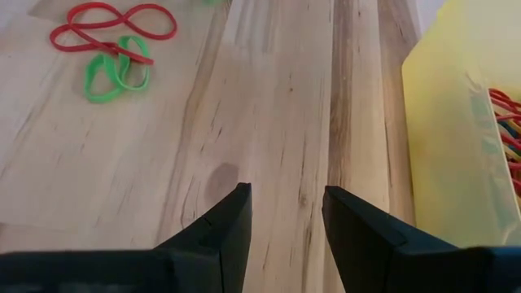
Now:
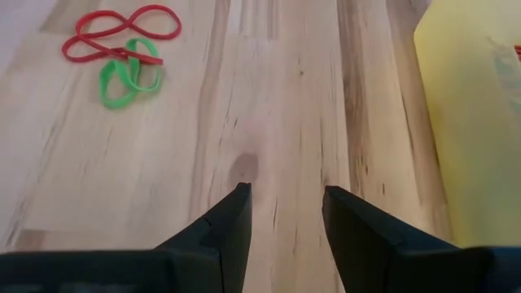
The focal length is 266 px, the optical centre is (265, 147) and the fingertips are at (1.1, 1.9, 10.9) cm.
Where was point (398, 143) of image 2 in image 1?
[377, 170]
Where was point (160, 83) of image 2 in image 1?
[148, 83]
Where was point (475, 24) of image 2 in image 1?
[457, 62]
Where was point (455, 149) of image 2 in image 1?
[429, 181]
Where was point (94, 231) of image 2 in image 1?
[60, 228]
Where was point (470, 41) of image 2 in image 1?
[452, 78]
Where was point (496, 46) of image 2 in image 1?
[473, 84]
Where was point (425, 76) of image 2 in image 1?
[408, 107]
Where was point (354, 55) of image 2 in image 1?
[344, 78]
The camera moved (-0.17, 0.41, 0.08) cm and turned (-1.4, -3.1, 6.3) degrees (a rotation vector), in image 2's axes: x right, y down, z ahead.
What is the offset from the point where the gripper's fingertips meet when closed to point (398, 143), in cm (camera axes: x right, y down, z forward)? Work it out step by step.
Same point in image 1: (377, 170)
Lens distortion: small
With the camera's turn undone = (377, 170) rotated by (1.4, 3.1, -6.3) degrees = (396, 150)
Parallax in y = 150 - 143 = 7 px, too small to triangulate
Depth by eye ≈ 17.6 cm
Right of the camera = (x - centre x) * depth / focal length = (398 - 265) * 17.6 / 266 = 8.8 cm
Down from the camera = (y - centre y) * depth / focal length = (143 - 147) * 17.6 / 266 = -0.3 cm
Offset = (right, down, depth) - fingertips = (8.8, -0.3, 17.6) - (1.1, 1.9, 10.9) = (7.7, -2.2, 6.7) cm
Between the fingers? no
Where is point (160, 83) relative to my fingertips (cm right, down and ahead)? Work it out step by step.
Same point in image 1: (148, 83)
Lens distortion: small
With the camera's turn undone = (148, 83) rotated by (1.4, 3.1, -6.3) degrees = (158, 90)
Parallax in y = 90 - 83 = 7 px, too small to triangulate
Depth by eye ≈ 17.3 cm
Right of the camera = (x - centre x) * depth / focal length = (160 - 265) * 17.3 / 266 = -6.8 cm
Down from the camera = (y - centre y) * depth / focal length = (83 - 147) * 17.3 / 266 = -4.2 cm
Offset = (right, down, depth) - fingertips = (-6.8, -4.2, 17.3) - (1.1, 1.9, 10.9) = (-7.9, -6.1, 6.4) cm
Between the fingers? no
